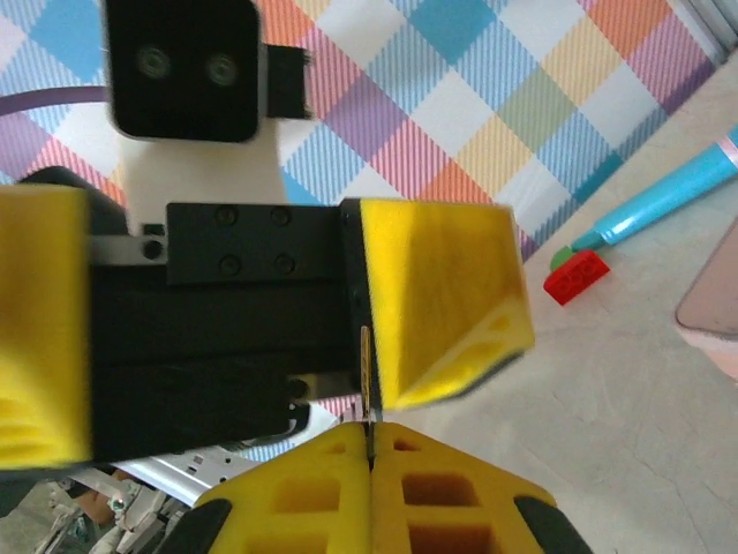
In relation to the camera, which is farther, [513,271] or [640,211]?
[640,211]

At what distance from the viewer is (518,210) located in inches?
27.21

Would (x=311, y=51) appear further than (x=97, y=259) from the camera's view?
Yes

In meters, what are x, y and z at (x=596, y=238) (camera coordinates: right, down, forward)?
(0.259, -0.045, 0.501)

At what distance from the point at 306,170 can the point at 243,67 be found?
1.734 ft

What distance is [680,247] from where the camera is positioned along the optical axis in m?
0.425

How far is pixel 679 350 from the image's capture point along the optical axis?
1.168 ft

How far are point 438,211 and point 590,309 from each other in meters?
0.437

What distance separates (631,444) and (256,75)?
359 millimetres

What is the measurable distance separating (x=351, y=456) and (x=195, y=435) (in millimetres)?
58

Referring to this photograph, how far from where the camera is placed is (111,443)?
0.108 m

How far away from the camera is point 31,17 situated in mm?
571

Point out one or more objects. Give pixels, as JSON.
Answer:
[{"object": "thin key", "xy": [366, 367]}]

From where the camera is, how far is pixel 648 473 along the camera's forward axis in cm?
31.2

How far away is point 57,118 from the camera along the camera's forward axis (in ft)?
2.005

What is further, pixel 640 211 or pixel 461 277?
pixel 640 211

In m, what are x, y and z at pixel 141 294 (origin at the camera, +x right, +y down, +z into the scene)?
(-0.059, 0.004, 0.120)

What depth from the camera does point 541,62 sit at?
0.631 metres
